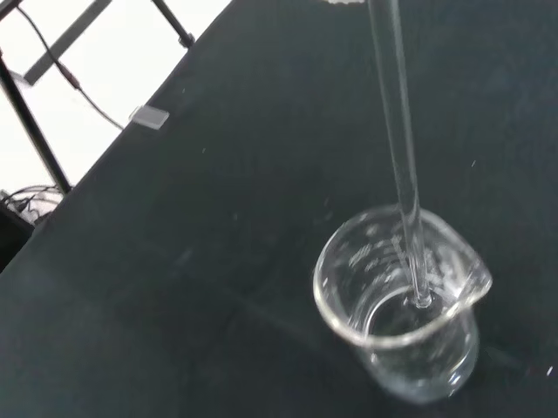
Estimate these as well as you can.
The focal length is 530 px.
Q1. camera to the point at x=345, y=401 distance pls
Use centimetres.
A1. 31.4 cm

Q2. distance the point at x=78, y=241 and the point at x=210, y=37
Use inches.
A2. 9.9 in

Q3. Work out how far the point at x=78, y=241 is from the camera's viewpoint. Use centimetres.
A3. 46.6 cm

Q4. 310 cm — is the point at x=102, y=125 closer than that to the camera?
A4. Yes

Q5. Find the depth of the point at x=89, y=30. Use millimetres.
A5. 2257 mm

